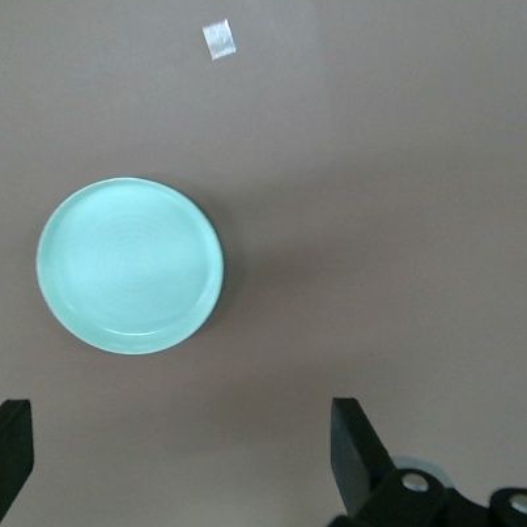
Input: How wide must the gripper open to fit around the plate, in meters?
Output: 0.187m
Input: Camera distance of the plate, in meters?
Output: 0.519m
